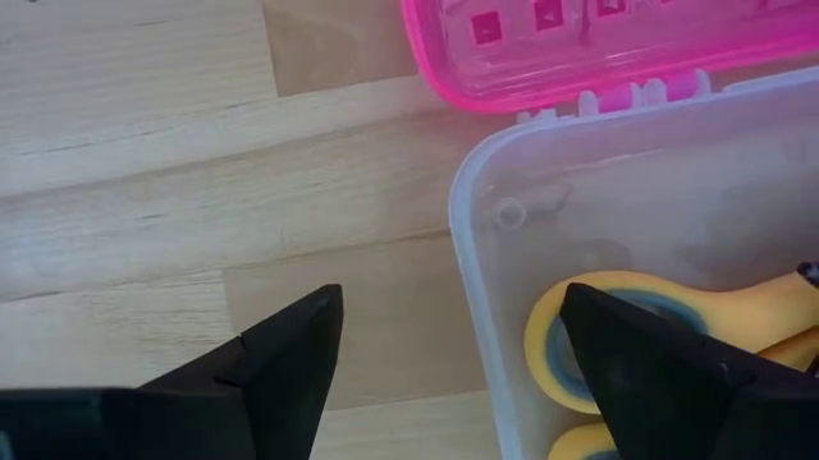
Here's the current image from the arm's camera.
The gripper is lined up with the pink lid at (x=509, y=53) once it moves two centimetres right and six centimetres up.
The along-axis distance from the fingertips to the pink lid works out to two centimetres.
